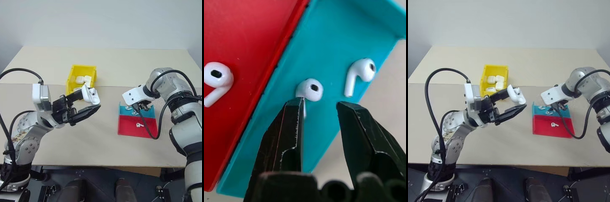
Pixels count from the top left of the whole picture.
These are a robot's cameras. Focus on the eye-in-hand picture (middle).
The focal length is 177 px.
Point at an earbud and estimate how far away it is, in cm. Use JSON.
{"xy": [309, 89], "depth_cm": 11.2}
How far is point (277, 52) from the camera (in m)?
0.10
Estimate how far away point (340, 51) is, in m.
0.12
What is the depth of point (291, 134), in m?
0.07
